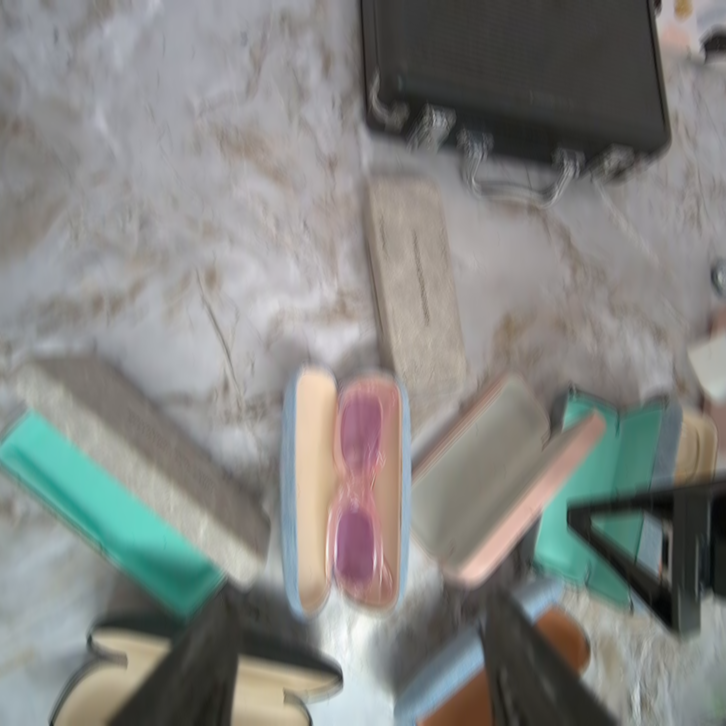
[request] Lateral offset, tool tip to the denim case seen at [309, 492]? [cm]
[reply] 3.8cm left
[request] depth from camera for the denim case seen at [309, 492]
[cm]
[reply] 30.0cm
